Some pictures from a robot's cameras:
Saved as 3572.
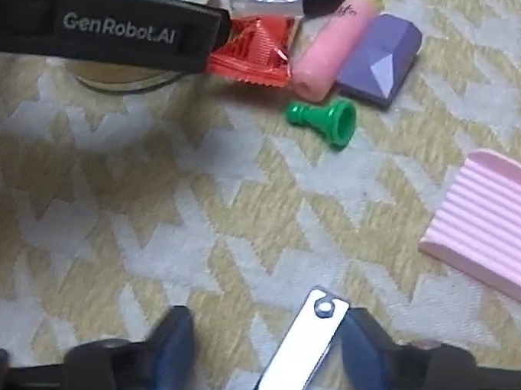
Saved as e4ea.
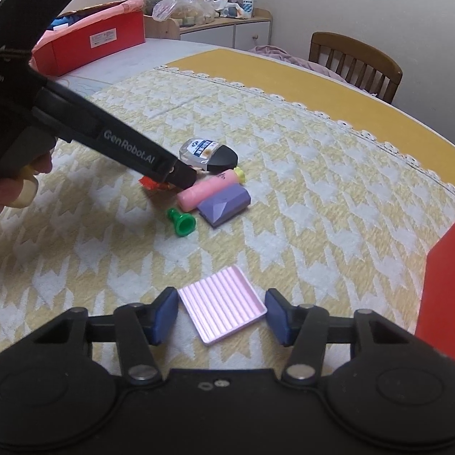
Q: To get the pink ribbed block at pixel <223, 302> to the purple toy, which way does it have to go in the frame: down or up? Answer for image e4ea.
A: up
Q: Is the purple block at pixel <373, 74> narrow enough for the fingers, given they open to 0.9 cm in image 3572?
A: no
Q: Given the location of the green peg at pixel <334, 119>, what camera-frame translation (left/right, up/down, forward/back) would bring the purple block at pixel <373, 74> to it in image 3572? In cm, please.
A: left 1.6 cm, down 1.9 cm and back 1.1 cm
